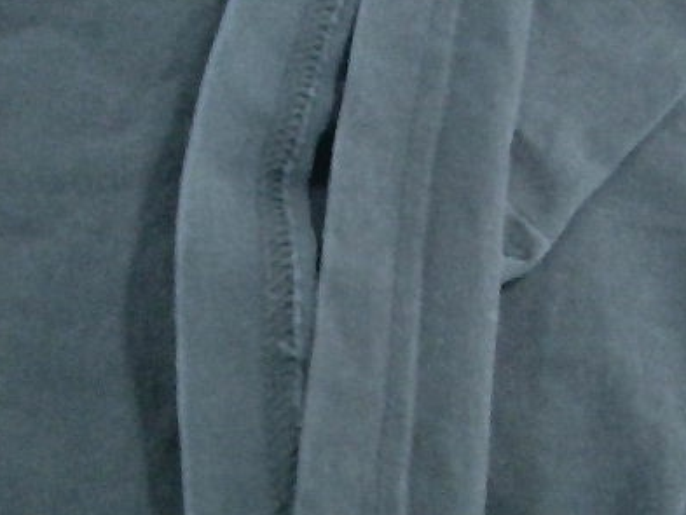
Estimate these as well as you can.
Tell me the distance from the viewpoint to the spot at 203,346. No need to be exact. The spot at 203,346 sits about 150 millimetres away.
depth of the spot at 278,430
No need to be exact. Roughly 149 millimetres.
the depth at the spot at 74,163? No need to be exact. Approximately 169 millimetres.
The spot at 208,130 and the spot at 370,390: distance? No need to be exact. I'd say 62 millimetres.
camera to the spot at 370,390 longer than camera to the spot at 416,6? no
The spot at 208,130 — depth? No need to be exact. It's roughly 166 millimetres from the lens.
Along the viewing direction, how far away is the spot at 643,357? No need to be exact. Roughly 184 millimetres.
